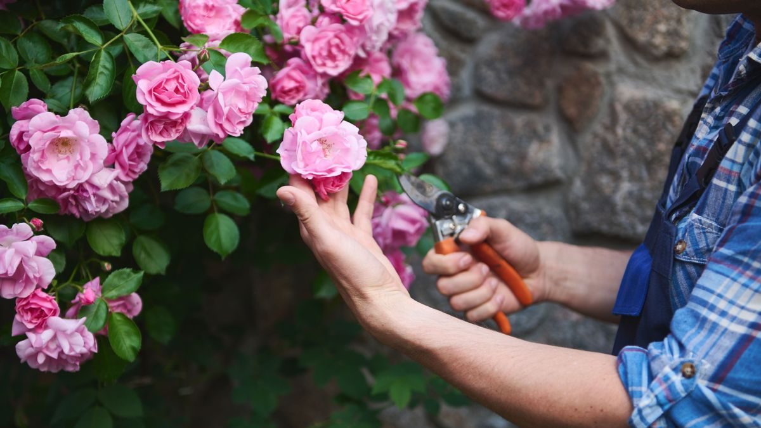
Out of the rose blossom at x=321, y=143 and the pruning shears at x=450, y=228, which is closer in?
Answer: the rose blossom
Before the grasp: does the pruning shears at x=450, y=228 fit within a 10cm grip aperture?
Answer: yes
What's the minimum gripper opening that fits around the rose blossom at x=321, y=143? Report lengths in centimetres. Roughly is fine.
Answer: 8cm
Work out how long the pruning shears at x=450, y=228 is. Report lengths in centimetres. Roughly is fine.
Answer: 20cm
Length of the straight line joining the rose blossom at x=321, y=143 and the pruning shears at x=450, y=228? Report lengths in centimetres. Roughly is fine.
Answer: 26cm
